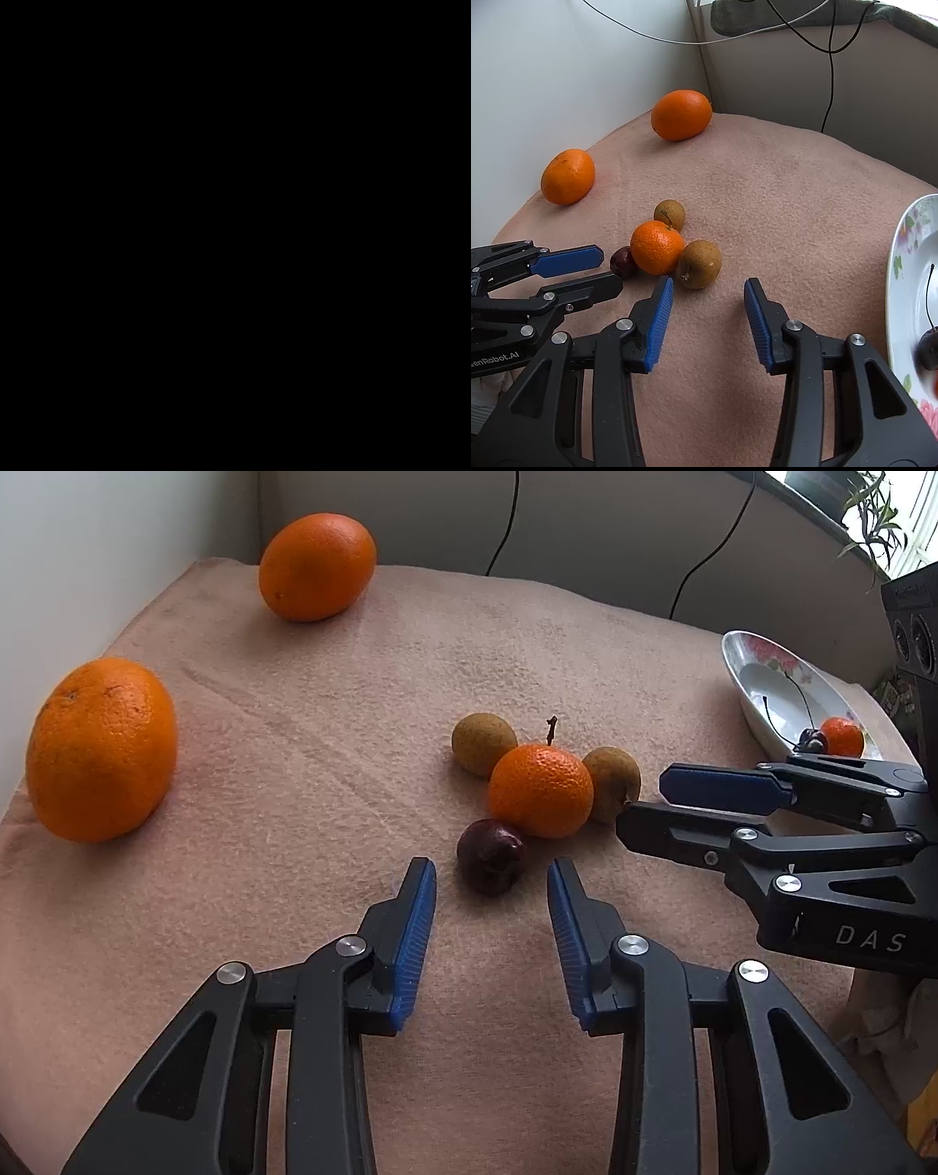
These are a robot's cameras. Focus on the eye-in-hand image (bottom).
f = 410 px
| the dark red cherry at (492, 856) width estimate (cm) | 2.3 |
